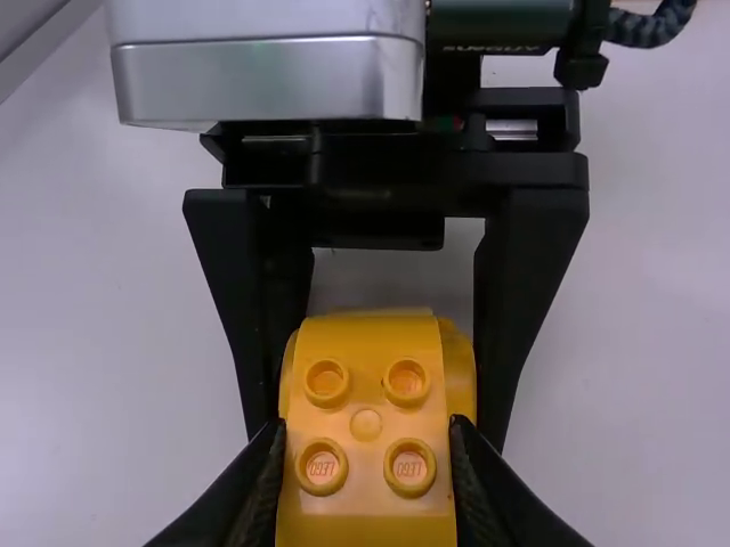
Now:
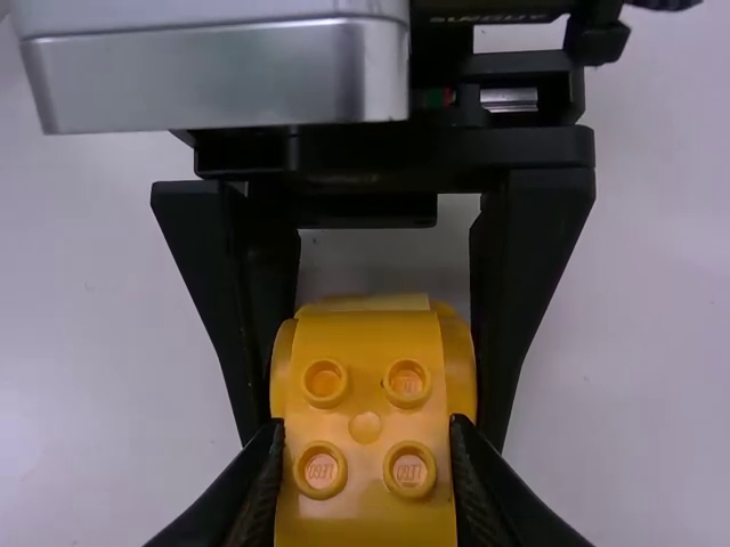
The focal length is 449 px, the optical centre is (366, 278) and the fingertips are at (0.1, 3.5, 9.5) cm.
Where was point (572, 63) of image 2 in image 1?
[566, 96]
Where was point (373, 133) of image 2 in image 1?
[388, 151]
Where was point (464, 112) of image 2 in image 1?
[471, 137]
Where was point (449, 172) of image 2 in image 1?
[456, 190]
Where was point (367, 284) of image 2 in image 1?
[375, 301]
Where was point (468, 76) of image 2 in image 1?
[475, 107]
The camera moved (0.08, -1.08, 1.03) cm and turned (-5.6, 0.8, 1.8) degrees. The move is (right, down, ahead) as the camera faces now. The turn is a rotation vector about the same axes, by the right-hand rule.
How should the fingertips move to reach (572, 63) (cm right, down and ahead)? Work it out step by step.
In image 1: (566, 96)
Lens distortion: small
With the camera's turn undone = (566, 96) rotated by (5.6, -0.8, -1.8) degrees = (561, 37)
Parallax in y = 37 − 63 = -26 px
Pixels from centre = 37 − 278 = -241 px
Depth = (focal length × move down − pixels from centre × move ahead) / parallax = (449 × (-1.08) − (-241) × 1.03) / (-26) = (-484.92 − (-248.23)) / (-26) = -236.69 / (-26) = 9.1 cm
Right of the camera = (x − centre x) × depth / focal length = (572 − 366) × 9.1 / 449 = 4.2 cm
Down from the camera = (y − centre y) × depth / focal length = (63 − 278) × 9.1 / 449 = -4.4 cm
Offset = (right, down, depth) − fingertips = (4.2, -4.4, 9.1) − (0.1, 3.5, 9.5) = (4.1, -7.9, -0.4) cm
Between the fingers? no
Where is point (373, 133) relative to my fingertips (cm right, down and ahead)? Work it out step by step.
In image 1: (388, 151)
Lens distortion: small
With the camera's turn undone = (388, 151) rotated by (5.6, -0.8, -1.8) degrees = (378, 102)
Parallax in y = 102 − 133 = -31 px
Pixels from centre = 102 − 278 = -176 px
Depth = (focal length × move down − pixels from centre × move ahead) / parallax = (449 × (-1.08) − (-176) × 1.03) / (-31) = (-484.92 − (-181.28)) / (-31) = -303.64 / (-31) = 9.8 cm
Right of the camera = (x − centre x) × depth / focal length = (373 − 366) × 9.8 / 449 = 0.2 cm
Down from the camera = (y − centre y) × depth / focal length = (133 − 278) × 9.8 / 449 = -3.2 cm
Offset = (right, down, depth) − fingertips = (0.2, -3.2, 9.8) − (0.1, 3.5, 9.5) = (0.1, -6.7, 0.3) cm
Between the fingers? no
